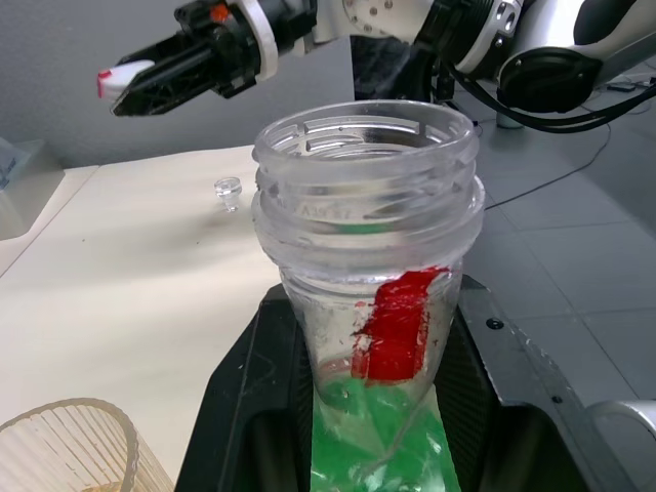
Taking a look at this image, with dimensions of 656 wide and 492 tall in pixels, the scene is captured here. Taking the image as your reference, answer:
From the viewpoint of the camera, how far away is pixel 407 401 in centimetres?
7.6

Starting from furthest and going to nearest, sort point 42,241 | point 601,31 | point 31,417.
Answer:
point 42,241, point 601,31, point 31,417

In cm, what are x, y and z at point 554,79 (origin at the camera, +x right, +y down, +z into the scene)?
(15.4, -11.3, 27.2)

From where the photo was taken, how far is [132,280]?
0.352 metres

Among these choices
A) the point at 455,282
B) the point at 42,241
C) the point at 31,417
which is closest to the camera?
the point at 455,282

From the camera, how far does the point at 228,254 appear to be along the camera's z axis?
367 mm

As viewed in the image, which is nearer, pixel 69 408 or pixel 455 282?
pixel 455 282

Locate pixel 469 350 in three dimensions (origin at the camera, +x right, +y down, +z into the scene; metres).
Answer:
(0.022, 0.016, 0.063)

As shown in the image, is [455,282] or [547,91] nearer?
[455,282]

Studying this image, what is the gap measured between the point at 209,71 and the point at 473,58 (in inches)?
7.33

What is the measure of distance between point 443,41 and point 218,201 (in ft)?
0.910

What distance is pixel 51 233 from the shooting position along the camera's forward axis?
0.439 m

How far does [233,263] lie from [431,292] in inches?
12.17

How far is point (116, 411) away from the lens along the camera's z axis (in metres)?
0.141

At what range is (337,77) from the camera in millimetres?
570

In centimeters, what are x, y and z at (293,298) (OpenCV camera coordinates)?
(-0.6, 0.9, 6.9)

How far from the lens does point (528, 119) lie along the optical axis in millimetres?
309

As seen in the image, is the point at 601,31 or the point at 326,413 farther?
the point at 601,31

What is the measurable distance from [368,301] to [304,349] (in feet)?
0.052

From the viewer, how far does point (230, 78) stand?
0.271 m

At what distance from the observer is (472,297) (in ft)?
0.237

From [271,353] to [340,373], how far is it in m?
0.014

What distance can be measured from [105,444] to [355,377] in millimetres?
130
